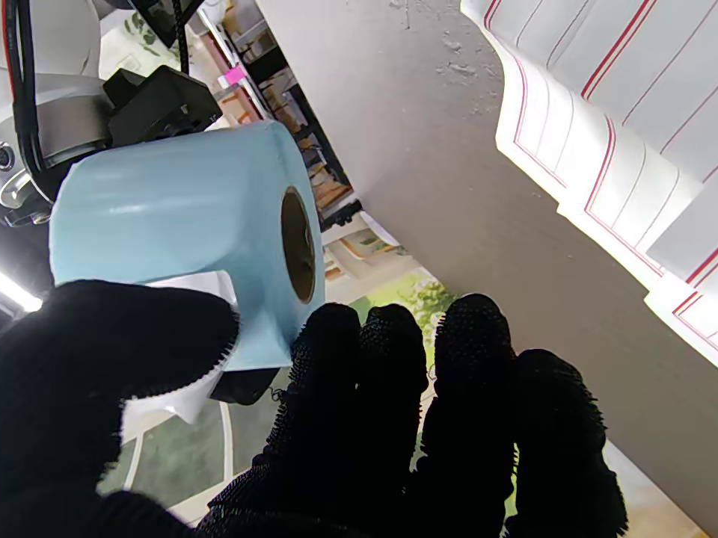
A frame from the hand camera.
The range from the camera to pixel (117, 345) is 2.5 inches.
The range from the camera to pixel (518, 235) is 13.9 inches.
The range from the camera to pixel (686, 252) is 5.5 inches.
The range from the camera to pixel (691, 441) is 11.5 inches.
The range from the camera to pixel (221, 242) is 4.2 inches.
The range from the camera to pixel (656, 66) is 6.0 inches.
